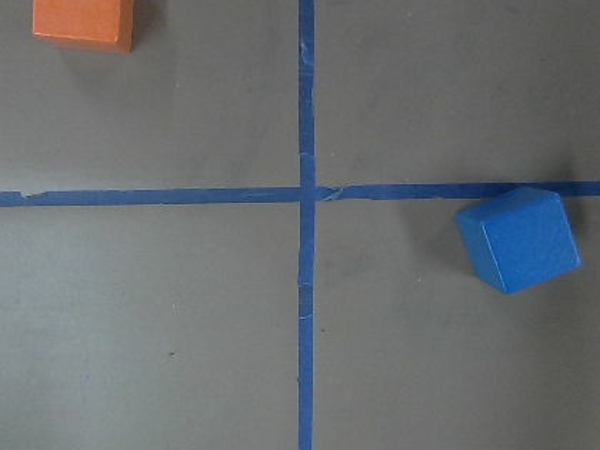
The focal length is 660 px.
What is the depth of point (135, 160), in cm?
43.5
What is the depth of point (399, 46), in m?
0.42
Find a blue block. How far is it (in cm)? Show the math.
Pixel: (519, 240)
Edges: (470, 258), (567, 221)
Apparent size = √((567 - 470)² + (258 - 221)²) = 104 px
Real size ≈ 6.2 cm
Distance from the camera = focal length · real size / apparent size = 660 · 6.2 / 104 = 39.3 cm
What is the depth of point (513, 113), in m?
0.43
